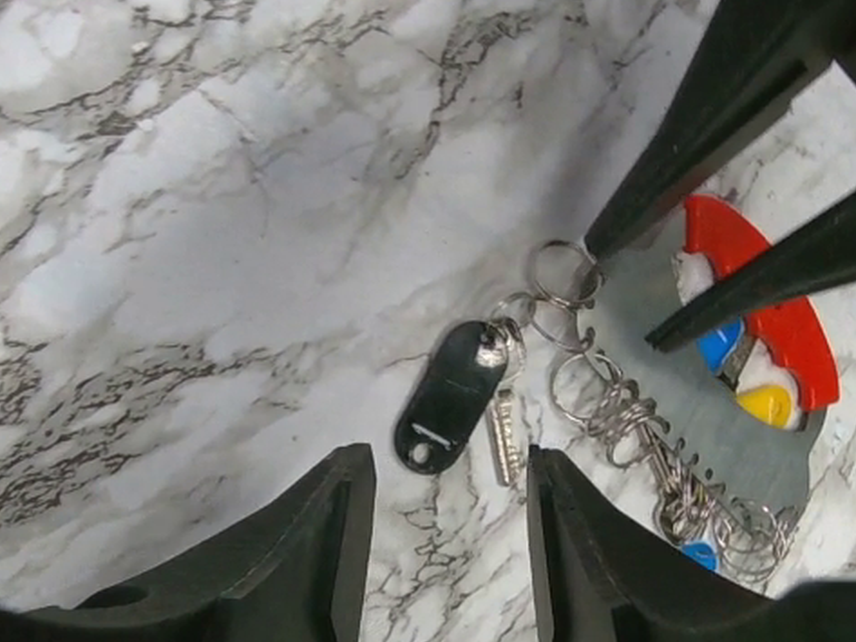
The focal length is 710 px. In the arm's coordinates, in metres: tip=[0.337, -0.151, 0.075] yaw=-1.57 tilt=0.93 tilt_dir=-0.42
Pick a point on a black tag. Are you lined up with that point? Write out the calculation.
Black tag: at (447, 418)
Going straight down, the gripper lands at: (359, 433)
Error right in the picture ~ 0.028 m
Error up in the picture ~ 0.002 m
Picture right, in the arm's axes = (cos(yaw), sin(yaw)) = (cos(-1.57), sin(-1.57)) = (0.001, -1.000)
Picture up, in the arm's axes = (-sin(yaw), cos(yaw)) = (1.000, 0.001)
Move = error right * picture right + error up * picture up = 0.028 * (0.001, -1.000) + 0.002 * (1.000, 0.001) = (0.002, -0.028) m
Target = tip + move = (0.337, -0.151) + (0.002, -0.028) = (0.339, -0.179) m
Length of the move = sqrt(0.002**2 + (-0.028)**2) = 0.028 m
Lined up (within 0.02 m)? 0.028 >= 0.02, so no
